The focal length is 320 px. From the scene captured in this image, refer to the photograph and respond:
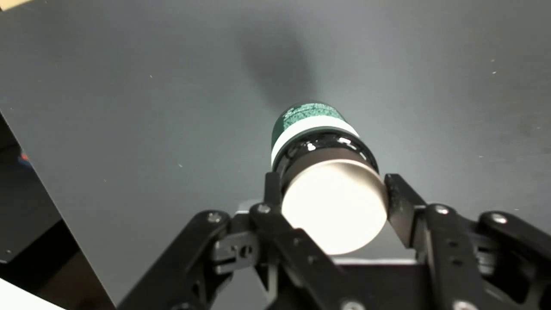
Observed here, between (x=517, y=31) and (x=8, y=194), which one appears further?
(x=8, y=194)

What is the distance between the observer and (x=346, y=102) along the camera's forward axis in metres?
0.36

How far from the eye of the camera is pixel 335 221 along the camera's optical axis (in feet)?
0.52

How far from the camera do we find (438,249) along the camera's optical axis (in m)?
0.09

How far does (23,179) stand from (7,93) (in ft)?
2.64

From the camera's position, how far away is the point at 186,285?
8.4cm

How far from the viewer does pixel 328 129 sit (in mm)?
178

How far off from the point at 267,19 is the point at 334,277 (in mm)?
314

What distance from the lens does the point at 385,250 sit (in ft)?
1.41

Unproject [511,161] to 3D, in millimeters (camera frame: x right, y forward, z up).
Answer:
(275, 372, -6)

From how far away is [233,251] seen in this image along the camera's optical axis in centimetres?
11.5

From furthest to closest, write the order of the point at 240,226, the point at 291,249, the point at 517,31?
the point at 517,31 → the point at 240,226 → the point at 291,249

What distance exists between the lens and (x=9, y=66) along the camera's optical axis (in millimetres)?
374

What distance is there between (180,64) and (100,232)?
0.900 feet

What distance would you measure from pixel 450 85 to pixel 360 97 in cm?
9.6

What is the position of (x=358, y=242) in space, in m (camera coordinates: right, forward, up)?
(0.041, 0.161, -0.044)

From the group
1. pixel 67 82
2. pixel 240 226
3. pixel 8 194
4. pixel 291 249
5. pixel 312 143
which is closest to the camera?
pixel 291 249

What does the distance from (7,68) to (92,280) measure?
2.332 ft

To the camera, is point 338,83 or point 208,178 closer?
point 338,83

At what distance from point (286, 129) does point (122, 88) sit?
0.26 m

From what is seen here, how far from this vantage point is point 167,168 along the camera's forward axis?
408mm

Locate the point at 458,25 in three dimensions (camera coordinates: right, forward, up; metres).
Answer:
(0.187, 0.327, 0.135)
